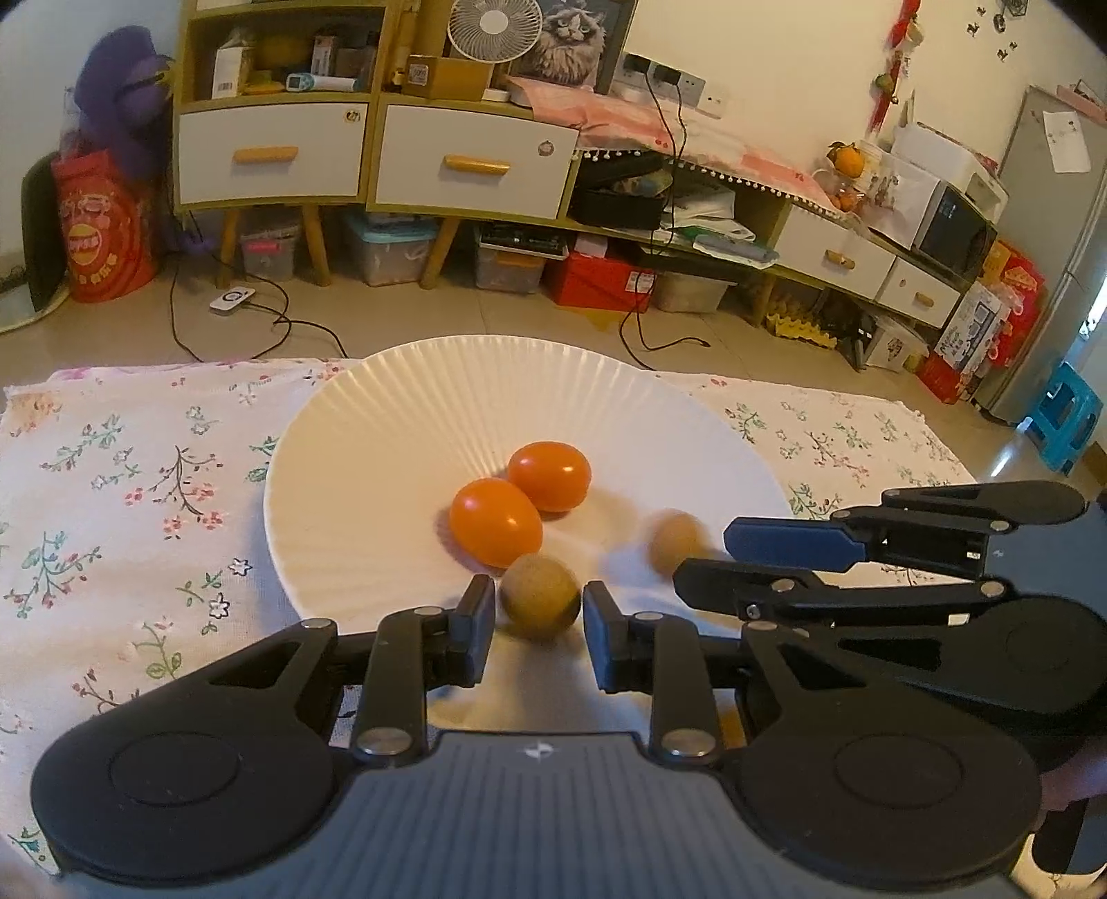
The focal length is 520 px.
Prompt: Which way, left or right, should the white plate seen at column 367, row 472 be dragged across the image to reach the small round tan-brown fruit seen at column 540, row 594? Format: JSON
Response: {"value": "right"}

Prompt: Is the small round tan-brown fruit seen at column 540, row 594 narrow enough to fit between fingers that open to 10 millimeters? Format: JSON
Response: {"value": false}

